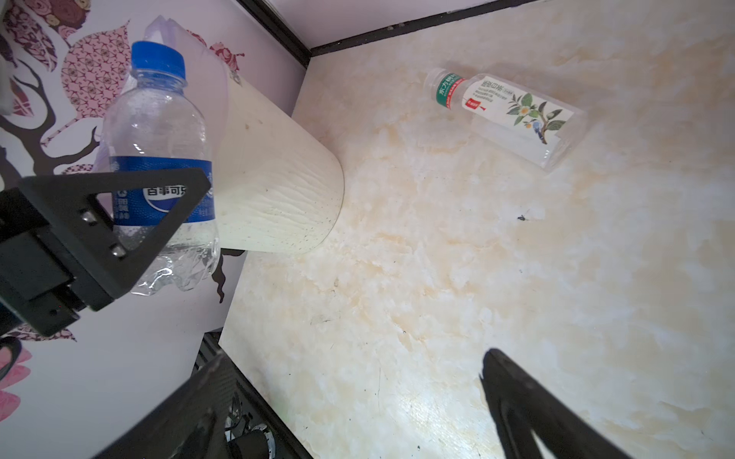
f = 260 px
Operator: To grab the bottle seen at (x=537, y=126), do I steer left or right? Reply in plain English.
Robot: To bring the tool in line with the bottle seen at (x=537, y=126), nudge it right.
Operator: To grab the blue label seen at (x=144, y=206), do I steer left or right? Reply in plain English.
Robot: To bring the tool in line with the blue label seen at (x=144, y=206), nudge it left.
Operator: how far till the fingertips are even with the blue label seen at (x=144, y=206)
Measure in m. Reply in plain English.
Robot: Ignoring sideways offset, the blue label seen at (x=144, y=206) is ahead of the fingertips along the gripper's pointing direction by 0.087 m.
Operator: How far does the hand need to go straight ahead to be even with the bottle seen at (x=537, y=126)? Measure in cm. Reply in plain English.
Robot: Looking down the gripper's axis, the fingertips are behind the bottle seen at (x=537, y=126) by 21.7 cm.
